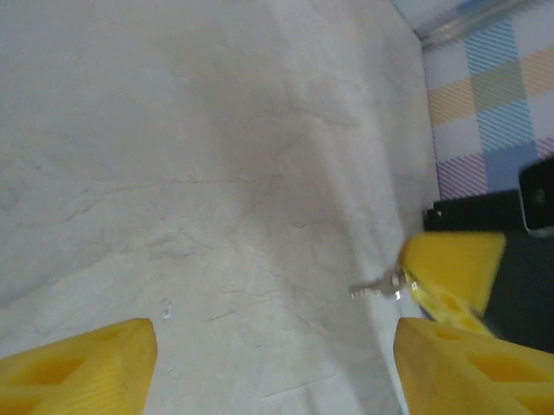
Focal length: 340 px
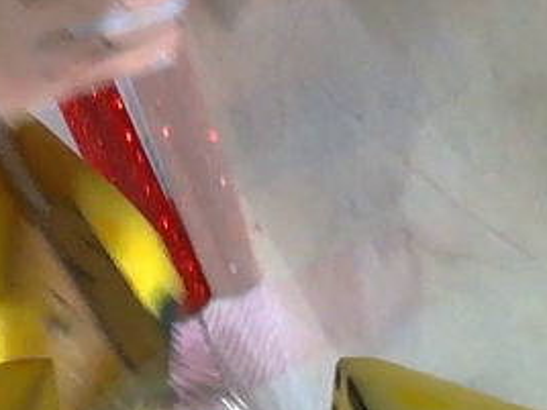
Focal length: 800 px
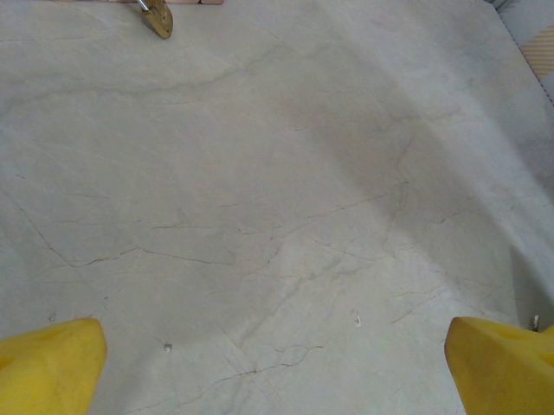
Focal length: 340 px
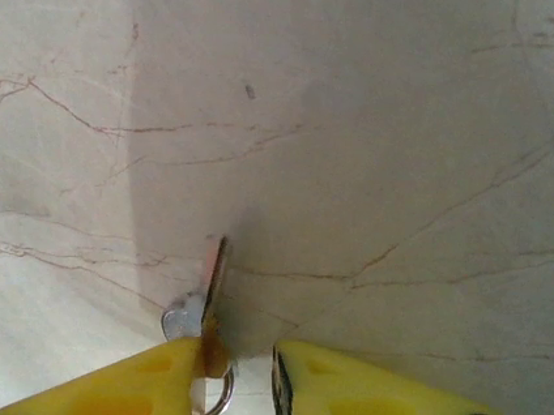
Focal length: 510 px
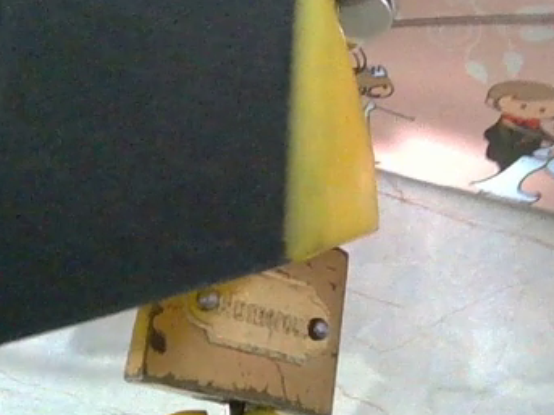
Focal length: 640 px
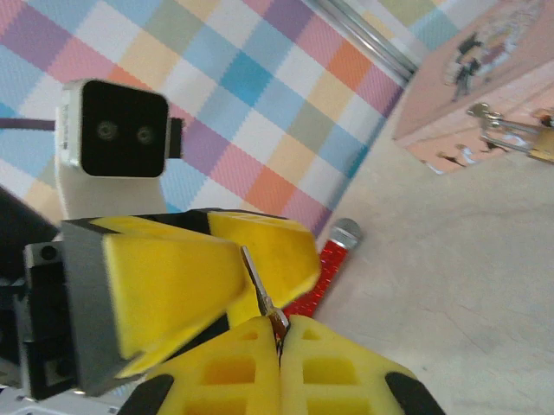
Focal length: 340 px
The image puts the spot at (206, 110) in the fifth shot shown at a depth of 0.06 m.
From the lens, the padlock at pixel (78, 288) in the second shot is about 0.12 m away.
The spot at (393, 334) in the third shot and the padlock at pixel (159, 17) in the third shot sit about 0.31 m from each other.
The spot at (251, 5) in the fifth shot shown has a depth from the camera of 0.07 m.
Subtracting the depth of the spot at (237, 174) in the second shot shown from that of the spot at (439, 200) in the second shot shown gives -0.14 m.
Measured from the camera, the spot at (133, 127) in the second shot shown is 0.49 m away.
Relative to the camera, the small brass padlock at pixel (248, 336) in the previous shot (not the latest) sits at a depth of 0.09 m.
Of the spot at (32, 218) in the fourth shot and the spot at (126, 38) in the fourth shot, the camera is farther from the spot at (32, 218) in the fourth shot.
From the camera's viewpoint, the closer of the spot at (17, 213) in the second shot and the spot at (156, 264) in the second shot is the spot at (17, 213) in the second shot.
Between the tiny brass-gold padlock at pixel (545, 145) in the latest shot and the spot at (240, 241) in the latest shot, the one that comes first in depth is the spot at (240, 241) in the latest shot.
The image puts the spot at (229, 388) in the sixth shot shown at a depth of 0.06 m.
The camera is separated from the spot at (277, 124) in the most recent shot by 0.75 m.
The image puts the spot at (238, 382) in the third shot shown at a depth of 0.20 m.
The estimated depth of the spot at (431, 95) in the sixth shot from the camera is 0.44 m.
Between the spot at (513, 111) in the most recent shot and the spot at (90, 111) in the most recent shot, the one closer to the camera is the spot at (90, 111) in the most recent shot.
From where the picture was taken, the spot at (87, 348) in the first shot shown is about 0.07 m away.
